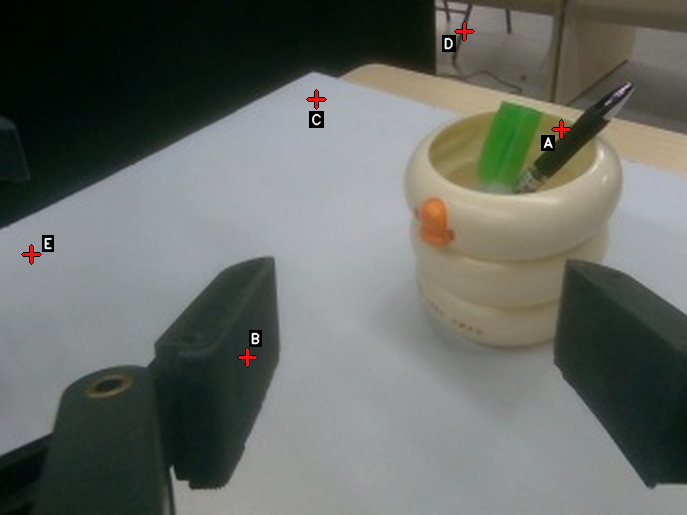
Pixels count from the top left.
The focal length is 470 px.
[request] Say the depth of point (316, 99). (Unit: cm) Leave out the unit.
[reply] 53.4
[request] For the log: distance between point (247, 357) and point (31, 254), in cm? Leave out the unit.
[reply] 40.7
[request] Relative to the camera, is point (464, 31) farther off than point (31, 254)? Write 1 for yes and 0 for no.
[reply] 1
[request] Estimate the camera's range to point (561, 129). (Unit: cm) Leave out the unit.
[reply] 23.4
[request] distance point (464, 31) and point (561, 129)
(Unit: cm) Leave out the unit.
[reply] 246.4
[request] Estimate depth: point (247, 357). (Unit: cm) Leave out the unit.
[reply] 8.0
